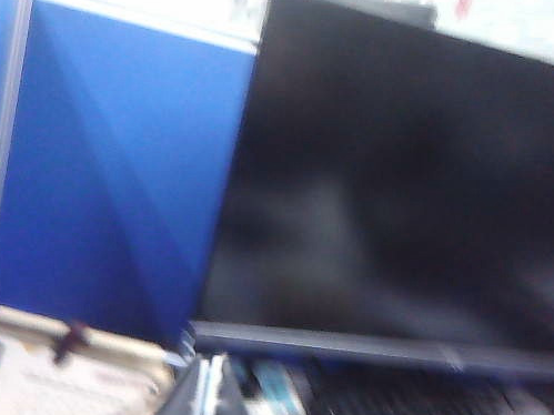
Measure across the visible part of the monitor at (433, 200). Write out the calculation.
Real span ≈ 35.4 cm
Edges: (397, 361), (469, 41)
Apparent span = √((469 − 397)² + (361 − 41)²) = 328 px
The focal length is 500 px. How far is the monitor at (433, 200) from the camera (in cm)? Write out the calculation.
Distance = focal length × real span / apparent span = 500 × 35.4 / 328 = 54.0 cm
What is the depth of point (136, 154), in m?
0.611
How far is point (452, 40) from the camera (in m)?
0.485
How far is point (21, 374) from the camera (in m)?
0.445
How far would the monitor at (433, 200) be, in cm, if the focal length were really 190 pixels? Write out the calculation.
Distance = focal length × real span / apparent span = 190 × 35.4 / 328 = 20.5 cm
